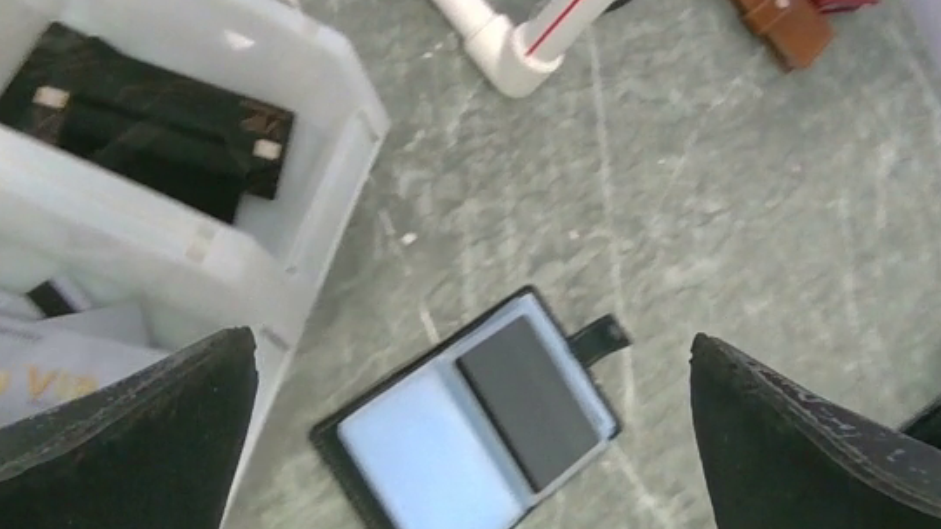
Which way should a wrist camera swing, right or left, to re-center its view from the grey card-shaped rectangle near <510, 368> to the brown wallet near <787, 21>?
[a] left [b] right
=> [b]
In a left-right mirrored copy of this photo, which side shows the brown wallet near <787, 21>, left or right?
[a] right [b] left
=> [b]
